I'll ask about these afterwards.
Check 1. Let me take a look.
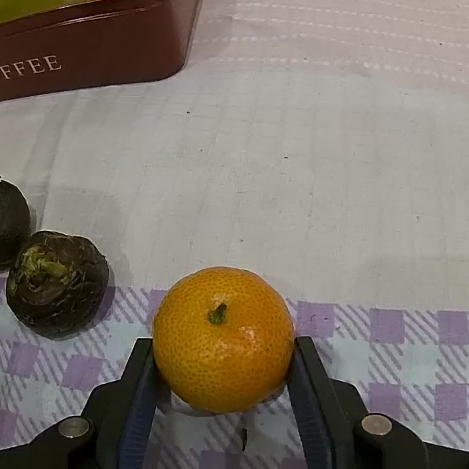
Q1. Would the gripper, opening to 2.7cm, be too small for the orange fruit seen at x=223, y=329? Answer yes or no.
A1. Yes

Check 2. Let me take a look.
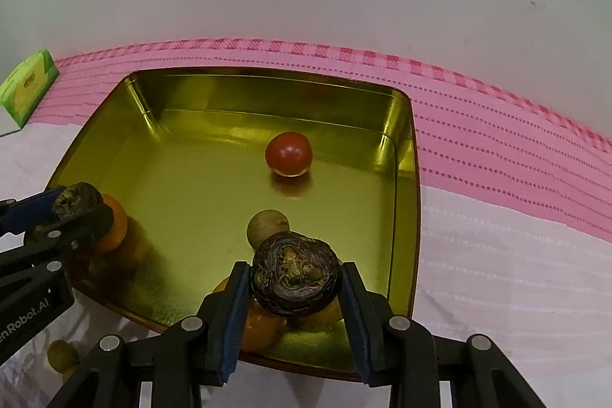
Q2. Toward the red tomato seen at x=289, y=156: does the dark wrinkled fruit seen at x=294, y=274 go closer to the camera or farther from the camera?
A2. Farther

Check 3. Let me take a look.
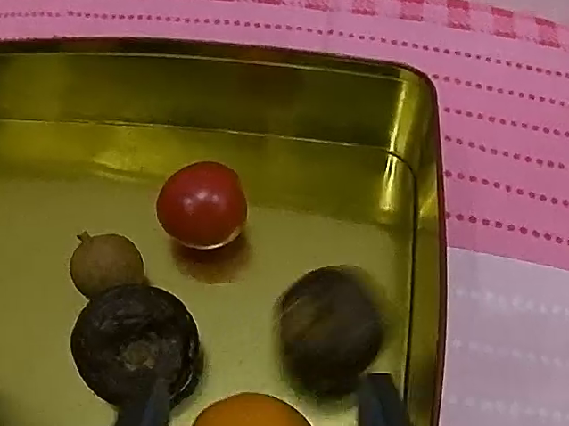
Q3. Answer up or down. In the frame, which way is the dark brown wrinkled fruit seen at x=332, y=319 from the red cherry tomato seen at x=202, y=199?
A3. Down

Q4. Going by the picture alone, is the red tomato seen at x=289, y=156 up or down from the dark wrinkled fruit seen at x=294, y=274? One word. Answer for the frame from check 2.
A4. Up

